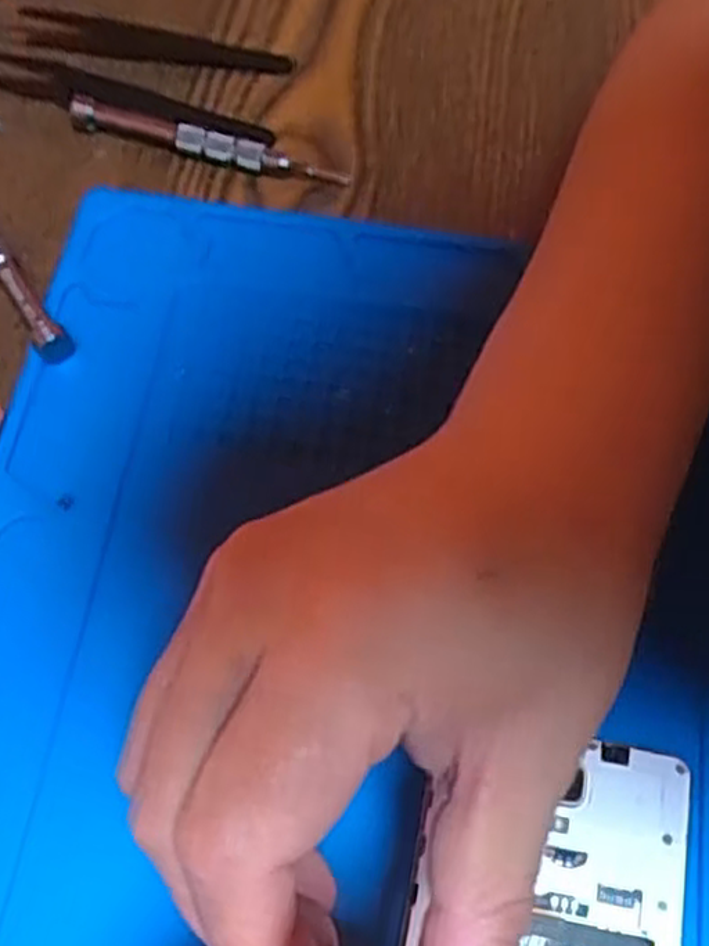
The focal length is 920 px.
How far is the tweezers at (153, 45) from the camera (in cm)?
35.8
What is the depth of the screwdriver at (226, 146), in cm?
34.1
